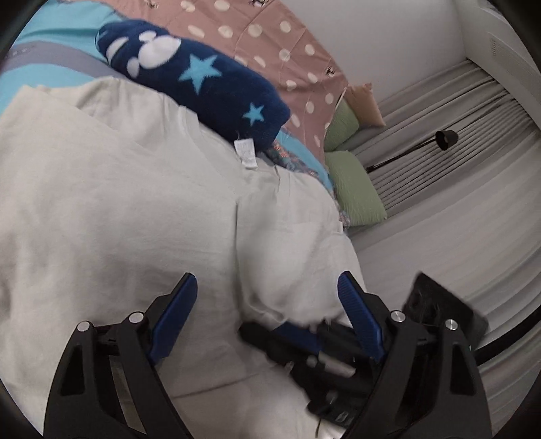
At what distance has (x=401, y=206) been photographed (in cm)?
113.0

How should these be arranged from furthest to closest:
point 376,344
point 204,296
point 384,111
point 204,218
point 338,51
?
point 384,111, point 338,51, point 204,218, point 204,296, point 376,344

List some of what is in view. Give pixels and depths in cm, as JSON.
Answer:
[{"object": "dotted pink bedspread", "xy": [271, 41], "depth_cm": 69.4}, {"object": "fleecy navy star-print garment", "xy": [203, 81], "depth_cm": 20.4}]

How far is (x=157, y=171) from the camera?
131mm

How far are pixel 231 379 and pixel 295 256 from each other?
148 mm

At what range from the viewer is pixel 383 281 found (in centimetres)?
112.3

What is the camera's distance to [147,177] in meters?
0.122

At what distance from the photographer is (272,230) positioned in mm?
216

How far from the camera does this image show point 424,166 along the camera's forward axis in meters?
1.050

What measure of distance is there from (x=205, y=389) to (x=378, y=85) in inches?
71.81

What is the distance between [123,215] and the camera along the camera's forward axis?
0.321ft

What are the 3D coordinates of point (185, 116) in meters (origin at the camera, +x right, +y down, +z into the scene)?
(-0.089, -0.110, 0.191)

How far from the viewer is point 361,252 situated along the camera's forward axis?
125.8 cm

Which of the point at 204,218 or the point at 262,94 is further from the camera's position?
the point at 262,94

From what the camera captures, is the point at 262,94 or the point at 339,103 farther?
the point at 339,103

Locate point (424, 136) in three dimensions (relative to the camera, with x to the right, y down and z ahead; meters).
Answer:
(1.116, -0.587, 1.088)

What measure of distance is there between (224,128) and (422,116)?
161.6 centimetres

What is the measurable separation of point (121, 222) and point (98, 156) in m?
0.048
